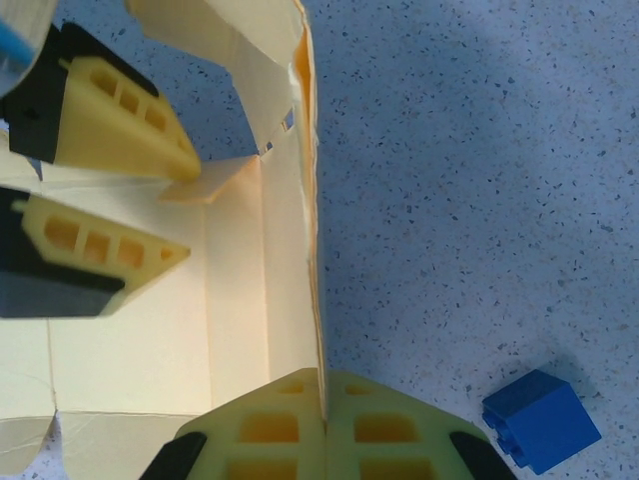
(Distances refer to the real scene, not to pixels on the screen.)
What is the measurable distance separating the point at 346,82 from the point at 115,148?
14.9cm

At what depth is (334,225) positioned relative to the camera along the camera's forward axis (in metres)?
0.241

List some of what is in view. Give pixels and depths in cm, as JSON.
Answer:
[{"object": "paper box", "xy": [240, 320], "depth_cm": 21.7}]

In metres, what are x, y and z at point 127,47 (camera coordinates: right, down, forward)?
(-0.129, -0.130, 0.257)

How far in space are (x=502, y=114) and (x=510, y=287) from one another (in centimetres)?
10.8

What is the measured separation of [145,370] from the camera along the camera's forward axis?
0.220 metres

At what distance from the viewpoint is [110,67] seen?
0.151m

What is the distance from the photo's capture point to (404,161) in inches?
9.59

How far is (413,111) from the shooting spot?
24.6 cm

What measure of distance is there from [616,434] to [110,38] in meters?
0.399

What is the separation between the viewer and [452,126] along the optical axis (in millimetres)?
245

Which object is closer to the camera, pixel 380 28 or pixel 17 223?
pixel 17 223

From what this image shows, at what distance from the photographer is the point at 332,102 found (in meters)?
0.249

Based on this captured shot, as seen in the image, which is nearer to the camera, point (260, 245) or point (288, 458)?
point (288, 458)

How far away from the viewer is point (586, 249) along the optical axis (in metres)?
0.235

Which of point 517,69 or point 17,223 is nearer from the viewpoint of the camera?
point 17,223

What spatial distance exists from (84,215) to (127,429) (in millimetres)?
153

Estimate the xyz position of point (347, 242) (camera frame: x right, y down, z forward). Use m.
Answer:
(0.017, -0.001, 0.240)
